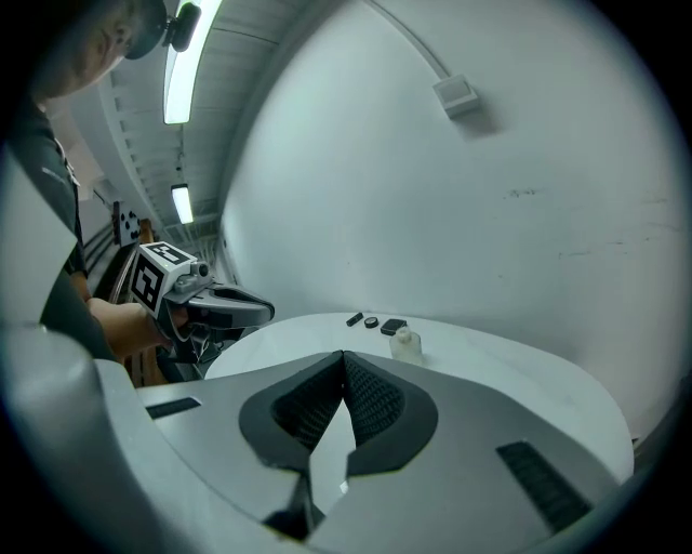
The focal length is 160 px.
Q1. For this image, determine the depth of the spot at x=205, y=269. Say it as you would aloud.
A1. twenty centimetres

Q2. From where this photo was taken, how far away is the spot at x=298, y=341? Say it as you would aloud.
A2. sixty centimetres

Q3. depth from camera for the spot at x=340, y=363
Say it as you would aloud.
A3. ten centimetres

Q4. Tell me by how much the spot at x=211, y=224 is farther from the camera than the container at x=406, y=344. Say it as you would aloud.
A4. two hundred sixty-two centimetres

